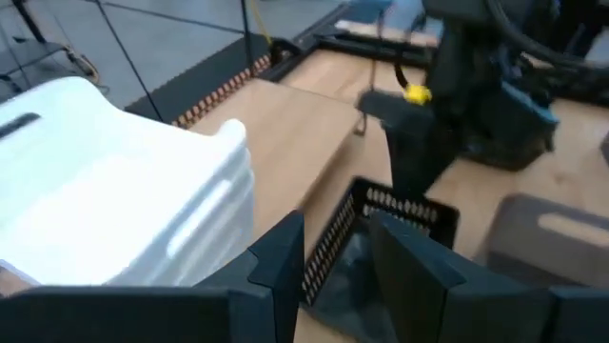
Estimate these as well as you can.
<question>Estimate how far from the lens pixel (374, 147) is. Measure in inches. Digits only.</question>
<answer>18</answer>
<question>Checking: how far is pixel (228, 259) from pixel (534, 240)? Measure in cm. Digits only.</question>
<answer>32</answer>
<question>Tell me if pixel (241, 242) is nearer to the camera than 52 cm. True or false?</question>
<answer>true</answer>
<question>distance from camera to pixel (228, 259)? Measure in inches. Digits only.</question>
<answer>9</answer>
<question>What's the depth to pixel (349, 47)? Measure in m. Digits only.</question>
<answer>0.65</answer>
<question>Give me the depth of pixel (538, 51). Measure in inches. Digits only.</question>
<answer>8</answer>
